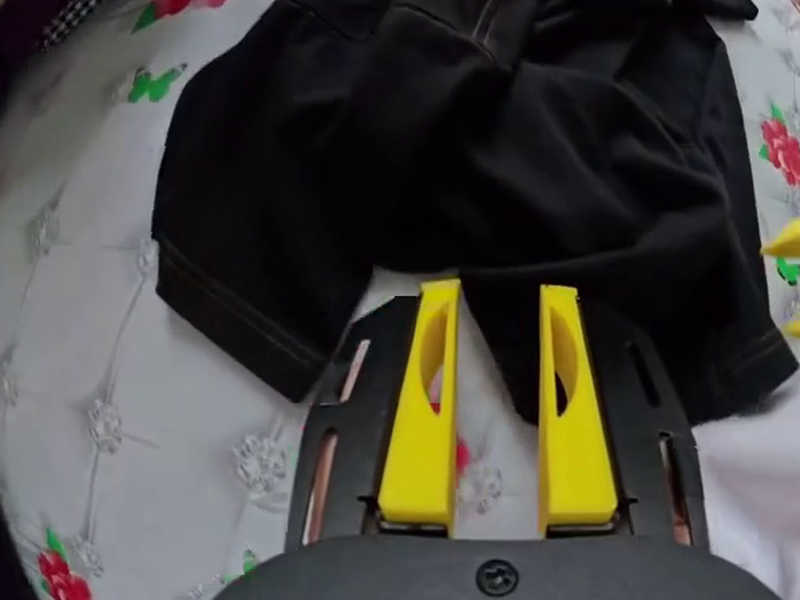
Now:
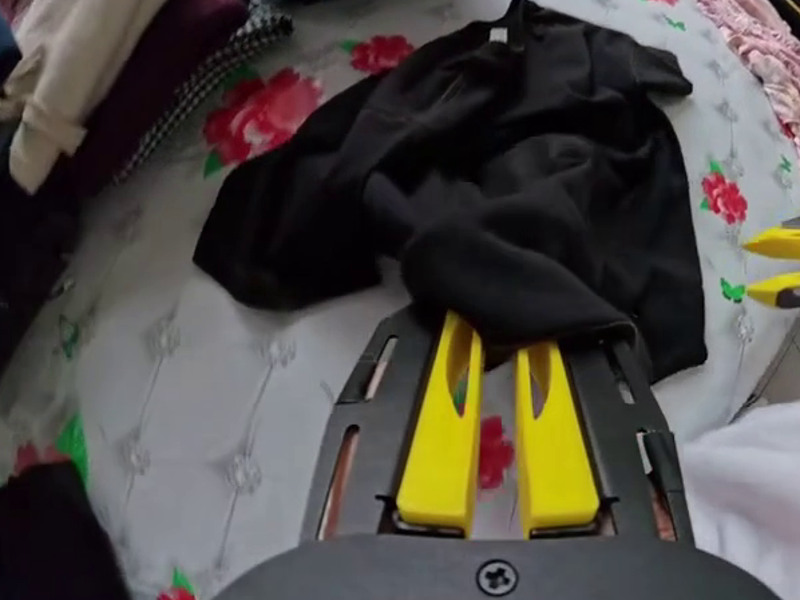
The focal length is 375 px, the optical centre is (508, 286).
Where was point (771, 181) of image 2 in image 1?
out of view
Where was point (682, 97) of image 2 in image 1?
[743, 23]
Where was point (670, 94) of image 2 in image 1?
[730, 18]
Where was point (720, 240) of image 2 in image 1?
[779, 201]
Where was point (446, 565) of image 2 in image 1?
on the gripper
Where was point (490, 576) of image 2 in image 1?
on the gripper
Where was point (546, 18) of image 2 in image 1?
out of view
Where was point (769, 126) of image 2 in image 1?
out of view
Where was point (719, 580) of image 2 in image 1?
on the gripper
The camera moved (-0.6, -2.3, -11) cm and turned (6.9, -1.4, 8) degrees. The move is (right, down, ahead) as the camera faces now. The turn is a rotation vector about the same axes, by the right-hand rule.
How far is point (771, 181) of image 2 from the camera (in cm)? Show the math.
Match in image 1: out of view, so can't triangulate
Depth by eye ≈ 45.8 cm
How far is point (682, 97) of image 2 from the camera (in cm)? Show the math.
Match in image 1: (743, 23)
Lens distortion: too large to triangulate
Depth by eye ≈ 46.4 cm
